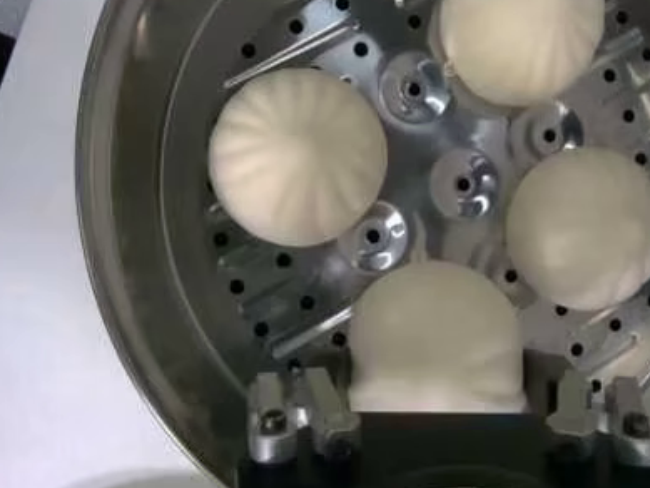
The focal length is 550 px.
depth of the spot at pixel x=600, y=341
No need to be exact. Say it as you would aloud.
=> ten inches
camera to the spot at pixel x=166, y=218 distance pls
No need to be exact. Say it as you would aloud.
=> ten inches
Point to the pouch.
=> can't see any pouch
In this picture, how far from the camera is the steamer located at x=161, y=106? No need to be exact. Say it as you would aloud.
=> ten inches
